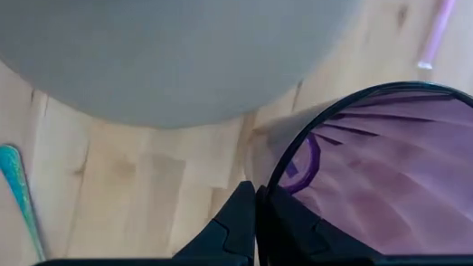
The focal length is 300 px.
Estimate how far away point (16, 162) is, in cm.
25.8
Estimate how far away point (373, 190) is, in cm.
14.2
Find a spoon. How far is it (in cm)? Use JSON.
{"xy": [20, 194], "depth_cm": 26.3}
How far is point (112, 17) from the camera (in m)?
0.249
